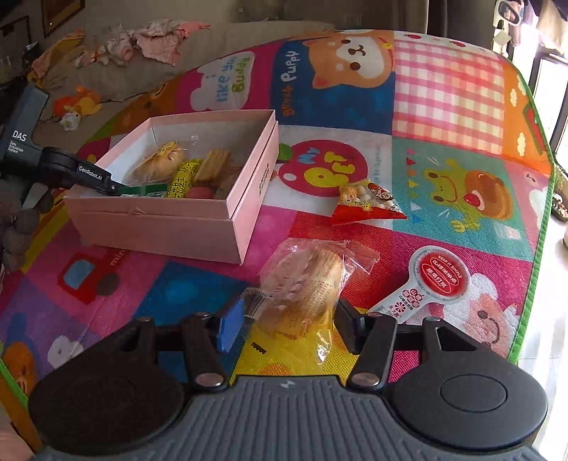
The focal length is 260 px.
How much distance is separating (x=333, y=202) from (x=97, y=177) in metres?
0.256

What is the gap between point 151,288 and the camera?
0.210 metres

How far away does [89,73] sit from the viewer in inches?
40.26

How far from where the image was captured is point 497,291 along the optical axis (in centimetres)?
19.7

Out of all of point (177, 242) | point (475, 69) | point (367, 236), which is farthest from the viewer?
point (475, 69)

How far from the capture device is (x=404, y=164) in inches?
13.10

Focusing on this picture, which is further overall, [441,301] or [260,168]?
[260,168]

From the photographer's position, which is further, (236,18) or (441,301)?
(236,18)

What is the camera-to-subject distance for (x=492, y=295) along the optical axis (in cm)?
19.5

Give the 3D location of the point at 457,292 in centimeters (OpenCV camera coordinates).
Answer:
(13.7, 4.2, 18.2)

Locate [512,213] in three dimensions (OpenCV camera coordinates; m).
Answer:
(0.301, -0.037, 0.261)

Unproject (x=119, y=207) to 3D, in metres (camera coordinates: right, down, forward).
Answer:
(-0.152, -0.030, 0.201)

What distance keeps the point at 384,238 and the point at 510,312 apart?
0.153 m

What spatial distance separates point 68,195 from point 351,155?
360 millimetres

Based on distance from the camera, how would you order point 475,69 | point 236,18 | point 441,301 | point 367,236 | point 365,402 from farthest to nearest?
point 236,18, point 475,69, point 367,236, point 441,301, point 365,402

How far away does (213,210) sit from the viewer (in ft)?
0.614

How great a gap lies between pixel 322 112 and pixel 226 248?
28.7 cm

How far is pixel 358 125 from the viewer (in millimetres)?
374

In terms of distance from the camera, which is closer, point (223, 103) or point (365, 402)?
point (365, 402)

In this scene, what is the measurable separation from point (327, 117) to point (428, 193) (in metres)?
0.197

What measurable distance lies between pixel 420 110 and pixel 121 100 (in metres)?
1.502

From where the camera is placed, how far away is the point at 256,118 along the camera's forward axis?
31.7 centimetres

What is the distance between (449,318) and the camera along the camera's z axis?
18.5 centimetres
